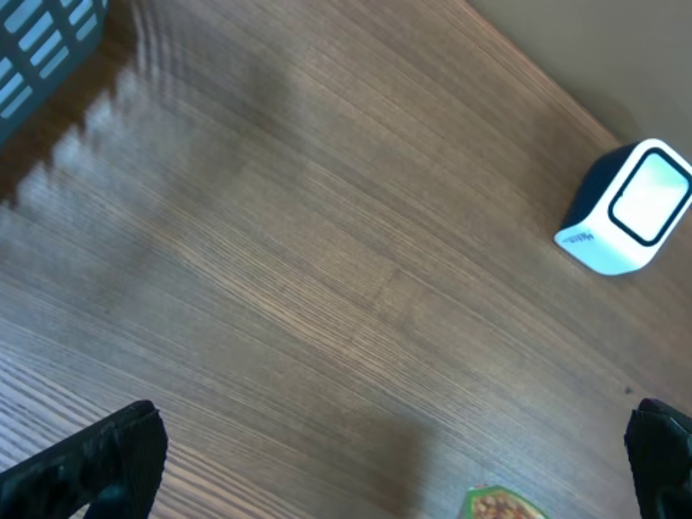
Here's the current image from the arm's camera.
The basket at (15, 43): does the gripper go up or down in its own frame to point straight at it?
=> Up.
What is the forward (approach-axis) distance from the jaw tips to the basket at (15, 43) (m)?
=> 0.22 m.
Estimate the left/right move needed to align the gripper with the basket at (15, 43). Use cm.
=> Left by 22 cm.
